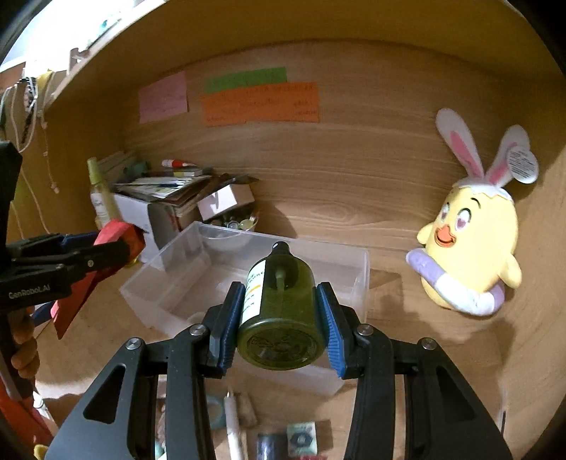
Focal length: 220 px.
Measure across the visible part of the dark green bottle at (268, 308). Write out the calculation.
Actual size ~ 3.5 cm
Opposite edges: (241, 314), (316, 299)
Apparent size = sqrt((316 - 241)**2 + (314 - 299)**2) = 76 px
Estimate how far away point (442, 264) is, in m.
0.208
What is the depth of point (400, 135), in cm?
26.2
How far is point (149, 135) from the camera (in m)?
0.386
